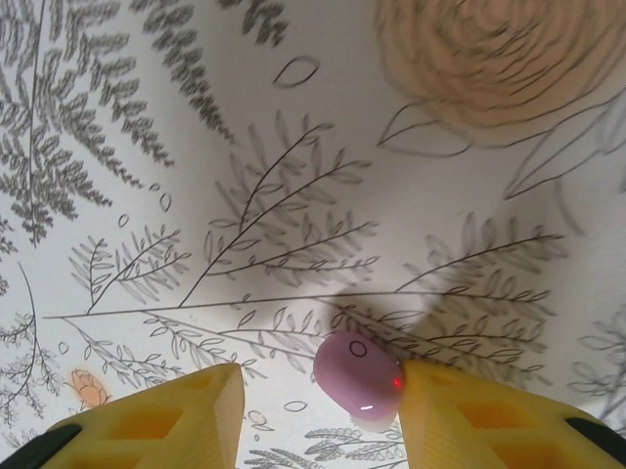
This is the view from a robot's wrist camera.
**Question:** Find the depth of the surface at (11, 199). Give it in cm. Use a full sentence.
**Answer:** Seen from the camera, the surface at (11, 199) lies at a depth of 11.4 centimetres.

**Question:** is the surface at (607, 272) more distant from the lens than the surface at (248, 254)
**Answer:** no

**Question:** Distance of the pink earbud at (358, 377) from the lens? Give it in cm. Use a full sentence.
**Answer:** Looking through the camera, the pink earbud at (358, 377) is about 8.6 centimetres away.

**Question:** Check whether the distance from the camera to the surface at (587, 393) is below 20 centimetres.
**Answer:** yes

